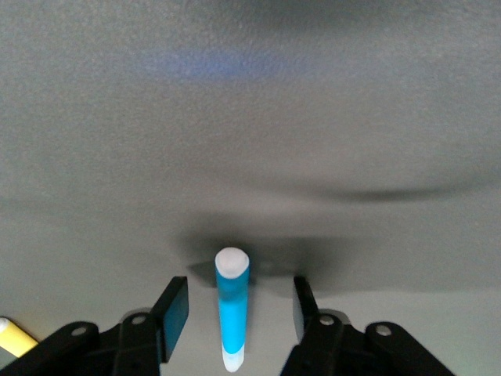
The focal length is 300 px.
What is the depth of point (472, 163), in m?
0.091
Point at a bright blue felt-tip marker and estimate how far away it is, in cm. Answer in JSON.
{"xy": [232, 260], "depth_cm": 12.7}
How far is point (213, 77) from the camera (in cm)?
8.3
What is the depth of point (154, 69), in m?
0.083
